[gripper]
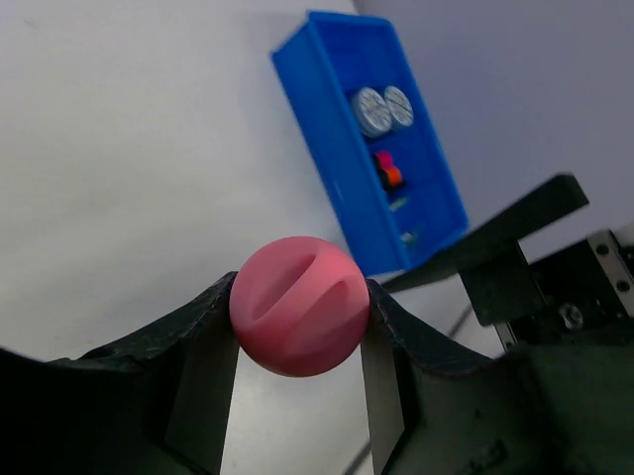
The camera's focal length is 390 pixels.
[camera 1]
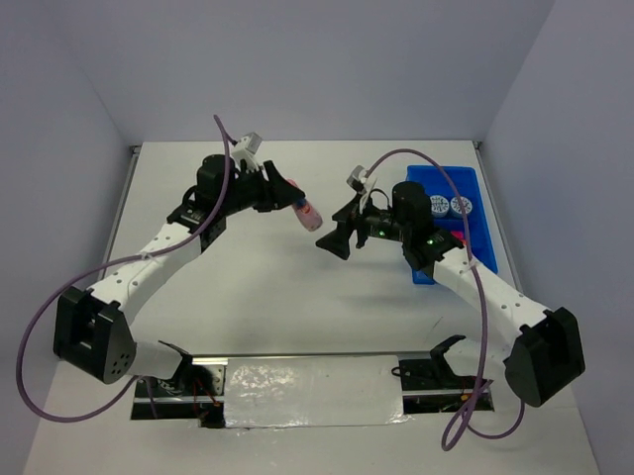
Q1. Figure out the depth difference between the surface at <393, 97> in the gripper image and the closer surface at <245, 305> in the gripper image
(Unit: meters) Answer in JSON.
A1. {"answer_m": 0.453}

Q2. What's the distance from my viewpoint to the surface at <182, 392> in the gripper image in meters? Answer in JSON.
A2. {"answer_m": 0.081}

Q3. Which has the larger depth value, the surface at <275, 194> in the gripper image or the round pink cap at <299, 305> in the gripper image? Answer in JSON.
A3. {"answer": "surface at <275, 194> in the gripper image"}

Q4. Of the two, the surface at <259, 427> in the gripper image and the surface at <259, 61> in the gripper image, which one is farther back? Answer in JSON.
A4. {"answer": "surface at <259, 61> in the gripper image"}

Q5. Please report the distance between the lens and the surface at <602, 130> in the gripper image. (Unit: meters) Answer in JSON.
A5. {"answer_m": 0.568}

